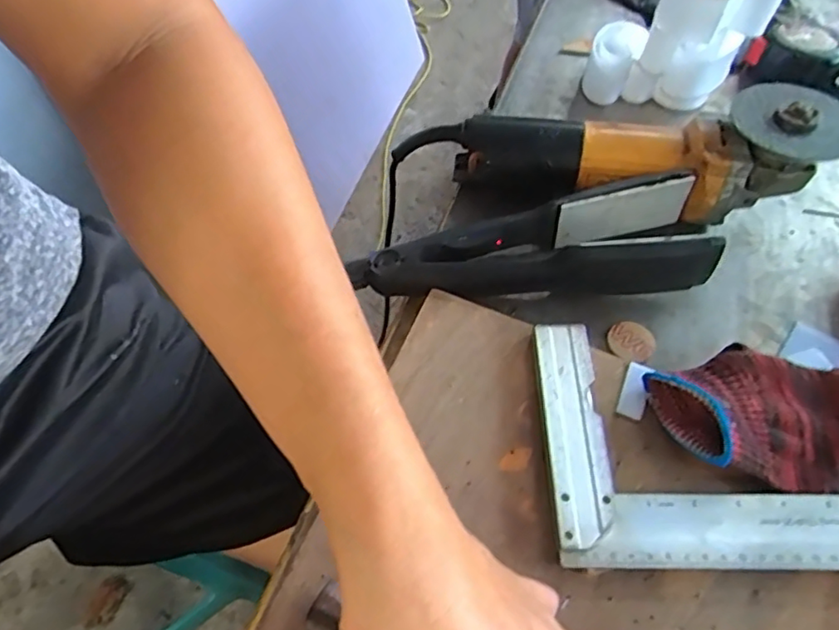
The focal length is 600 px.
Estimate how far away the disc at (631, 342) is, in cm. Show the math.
Edge pixels: (606, 342), (656, 342)
Physical size ~ 3.6 cm
Size in the image = 656 - 606 = 50 px
Distance from the camera = focal length * physical size / size in the image = 600 * 3.6 / 50 = 43.2 cm
